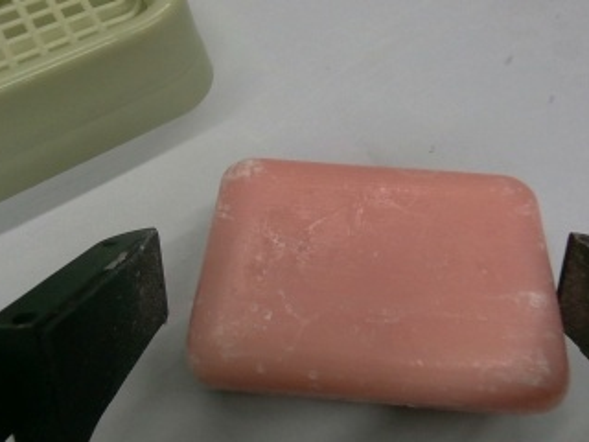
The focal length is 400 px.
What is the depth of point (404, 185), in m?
0.093
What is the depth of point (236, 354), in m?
0.076
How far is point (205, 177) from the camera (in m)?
0.126
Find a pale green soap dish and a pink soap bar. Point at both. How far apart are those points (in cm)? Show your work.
Pale green soap dish: at (61, 74), depth ≈ 10.6 cm
Pink soap bar: at (376, 299), depth ≈ 8.1 cm
Difference in the image plane ≈ 9.7 cm
Depth difference = 10.6 - 8.1 = 2.5 cm
Distance = √(difference in the image plane² + depth difference²) = √(9.7² + 2.5²) = 10.0 cm
